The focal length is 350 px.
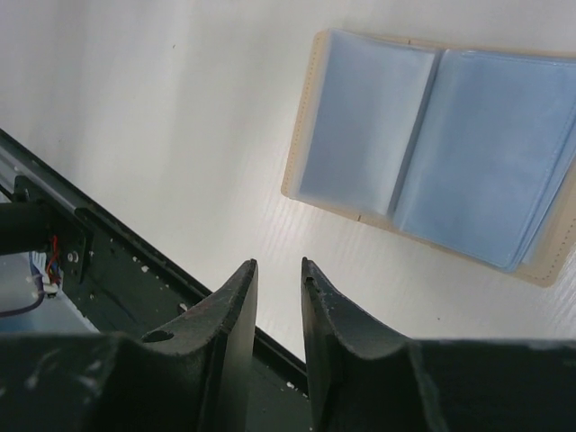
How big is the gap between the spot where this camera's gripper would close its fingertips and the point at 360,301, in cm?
9.5

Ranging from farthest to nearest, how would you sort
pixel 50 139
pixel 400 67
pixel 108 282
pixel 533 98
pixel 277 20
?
pixel 50 139
pixel 108 282
pixel 277 20
pixel 400 67
pixel 533 98

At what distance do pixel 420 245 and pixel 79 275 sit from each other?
384 millimetres

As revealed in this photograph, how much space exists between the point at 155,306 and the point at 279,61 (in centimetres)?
25.1

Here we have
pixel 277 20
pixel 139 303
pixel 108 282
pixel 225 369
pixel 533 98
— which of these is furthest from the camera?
pixel 108 282

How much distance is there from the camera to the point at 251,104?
25.8 centimetres

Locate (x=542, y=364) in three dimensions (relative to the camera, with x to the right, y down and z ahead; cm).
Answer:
(2.4, 1.3, 3.2)

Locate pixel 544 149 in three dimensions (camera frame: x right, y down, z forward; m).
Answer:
(0.120, -0.032, 0.163)

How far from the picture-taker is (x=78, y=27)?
382mm

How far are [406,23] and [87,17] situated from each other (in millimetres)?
346

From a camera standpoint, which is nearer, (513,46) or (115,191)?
(513,46)

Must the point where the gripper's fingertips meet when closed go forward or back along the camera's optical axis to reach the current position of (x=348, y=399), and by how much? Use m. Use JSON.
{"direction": "back", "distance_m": 0.094}

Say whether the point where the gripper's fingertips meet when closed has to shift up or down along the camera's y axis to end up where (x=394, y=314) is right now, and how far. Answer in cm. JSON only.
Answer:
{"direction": "down", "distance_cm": 3.7}

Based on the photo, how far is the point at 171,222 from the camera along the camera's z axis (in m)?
0.322

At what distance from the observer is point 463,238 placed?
7.23 inches

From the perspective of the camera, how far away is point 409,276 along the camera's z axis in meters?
0.204

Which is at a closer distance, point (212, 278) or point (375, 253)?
point (375, 253)

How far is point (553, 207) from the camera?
0.535 ft

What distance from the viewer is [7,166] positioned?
0.507m

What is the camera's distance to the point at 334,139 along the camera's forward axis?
0.654 feet

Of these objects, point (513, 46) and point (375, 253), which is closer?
point (513, 46)

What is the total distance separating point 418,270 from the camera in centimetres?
20.1

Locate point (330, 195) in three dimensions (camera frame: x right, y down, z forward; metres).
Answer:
(0.025, -0.013, 0.204)

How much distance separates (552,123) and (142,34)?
327 millimetres

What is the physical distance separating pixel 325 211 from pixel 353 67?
88mm

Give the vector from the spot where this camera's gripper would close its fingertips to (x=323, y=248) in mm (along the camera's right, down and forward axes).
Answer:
(27, 0, 86)
